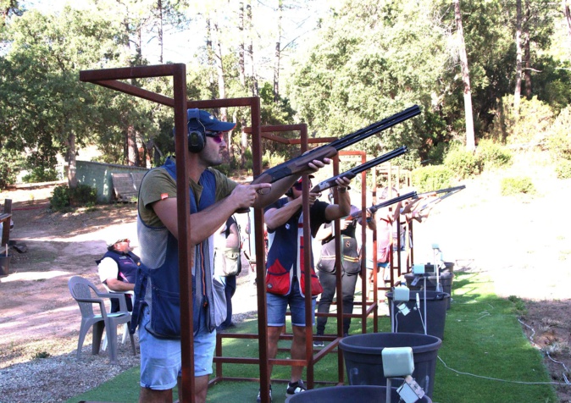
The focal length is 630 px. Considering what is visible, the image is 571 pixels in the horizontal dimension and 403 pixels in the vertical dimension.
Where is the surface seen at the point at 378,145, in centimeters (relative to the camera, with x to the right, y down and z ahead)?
(435, -264, 2956)

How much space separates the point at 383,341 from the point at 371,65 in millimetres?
26173

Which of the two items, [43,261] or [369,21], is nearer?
[43,261]

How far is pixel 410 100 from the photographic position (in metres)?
30.2

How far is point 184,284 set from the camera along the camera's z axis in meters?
2.54

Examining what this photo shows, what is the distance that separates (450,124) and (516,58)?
5647 mm

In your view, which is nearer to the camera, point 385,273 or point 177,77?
point 177,77

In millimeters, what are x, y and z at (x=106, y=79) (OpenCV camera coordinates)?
(-715, -488, 2514)

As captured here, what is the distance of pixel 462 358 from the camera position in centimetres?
664

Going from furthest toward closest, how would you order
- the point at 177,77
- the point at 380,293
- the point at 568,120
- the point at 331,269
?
the point at 568,120 > the point at 380,293 > the point at 331,269 > the point at 177,77

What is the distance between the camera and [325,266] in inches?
297

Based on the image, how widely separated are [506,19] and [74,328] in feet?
114

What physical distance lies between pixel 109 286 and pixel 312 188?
3739mm

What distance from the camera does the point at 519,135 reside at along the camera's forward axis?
32719 mm

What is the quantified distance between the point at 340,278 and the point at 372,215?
2.52 meters

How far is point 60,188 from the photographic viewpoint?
88.7 feet

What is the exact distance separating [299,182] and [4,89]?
20674 mm

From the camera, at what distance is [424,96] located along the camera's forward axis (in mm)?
31094

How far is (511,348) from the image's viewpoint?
699cm

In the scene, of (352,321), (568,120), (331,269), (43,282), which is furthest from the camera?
(568,120)

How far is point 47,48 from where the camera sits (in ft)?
81.5

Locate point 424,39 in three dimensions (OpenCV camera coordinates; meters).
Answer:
(6.90, -8.08, 31.38)
